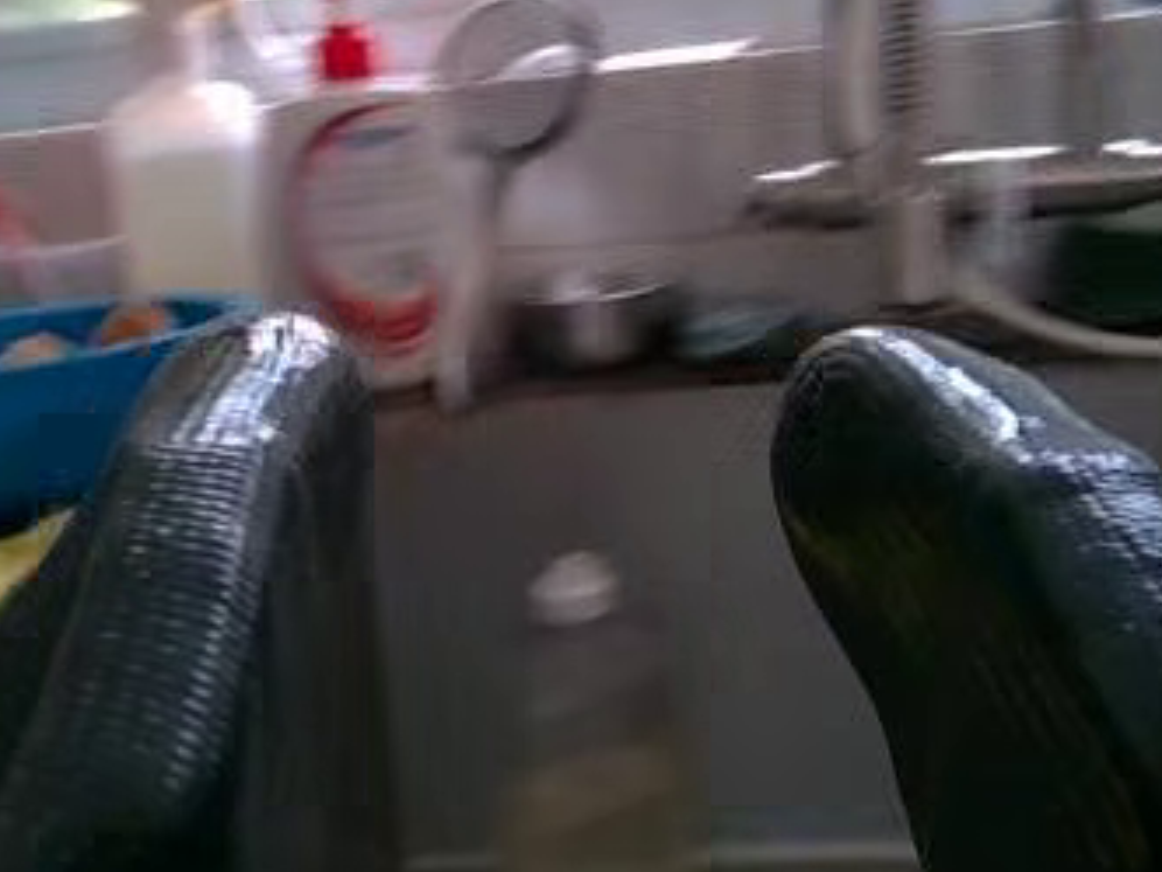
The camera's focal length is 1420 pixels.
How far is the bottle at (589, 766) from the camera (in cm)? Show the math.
True size ~ 7.0 cm
Edges: (516, 766), (687, 766)
Size in pixels = 687 - 516 = 171 px
Distance from the camera = focal length * true size / size in pixels = 1420 * 7.0 / 171 = 58.1 cm
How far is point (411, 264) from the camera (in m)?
0.61
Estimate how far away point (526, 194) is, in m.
0.64
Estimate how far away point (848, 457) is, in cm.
9.4
